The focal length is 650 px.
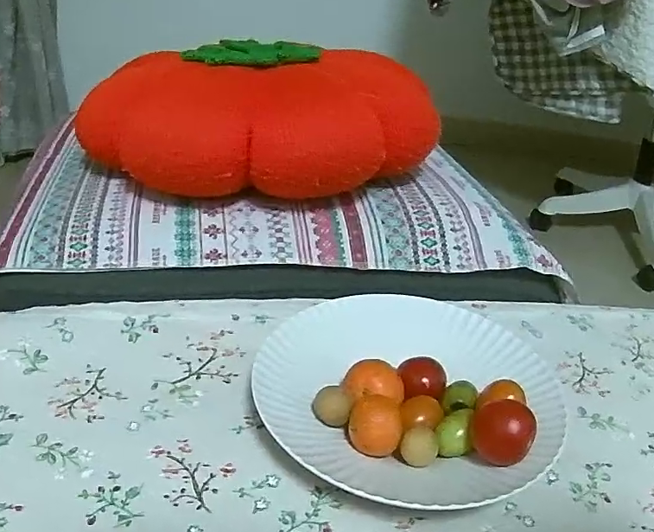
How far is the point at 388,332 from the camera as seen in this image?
0.49m

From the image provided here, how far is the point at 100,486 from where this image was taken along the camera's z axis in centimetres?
35.5

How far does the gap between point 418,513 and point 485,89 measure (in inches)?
74.17

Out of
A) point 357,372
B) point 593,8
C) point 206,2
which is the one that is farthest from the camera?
point 206,2

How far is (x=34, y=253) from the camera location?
0.51 m

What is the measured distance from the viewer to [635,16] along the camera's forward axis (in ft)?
3.37

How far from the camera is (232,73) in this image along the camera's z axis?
580mm

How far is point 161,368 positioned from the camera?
45.7 cm

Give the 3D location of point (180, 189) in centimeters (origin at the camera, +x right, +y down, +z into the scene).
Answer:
(-12.7, -7.0, 55.7)

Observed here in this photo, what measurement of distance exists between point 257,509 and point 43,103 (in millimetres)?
1724

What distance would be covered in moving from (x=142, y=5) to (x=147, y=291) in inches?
62.93

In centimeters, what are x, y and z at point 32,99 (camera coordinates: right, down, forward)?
(-84.3, -52.7, 173.7)

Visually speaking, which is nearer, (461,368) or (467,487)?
(467,487)

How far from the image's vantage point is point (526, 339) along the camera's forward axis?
54.9cm

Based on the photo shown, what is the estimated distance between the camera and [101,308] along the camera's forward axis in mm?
491

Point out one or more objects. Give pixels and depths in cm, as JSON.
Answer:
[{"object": "white paper plate", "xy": [297, 355], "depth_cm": 44.4}, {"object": "flowered tablecloth", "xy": [89, 441], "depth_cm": 38.5}, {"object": "striped bench", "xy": [252, 228], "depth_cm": 56.4}, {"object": "big orange pumpkin cushion", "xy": [257, 116], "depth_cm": 54.0}]

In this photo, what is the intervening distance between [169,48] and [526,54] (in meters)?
1.11
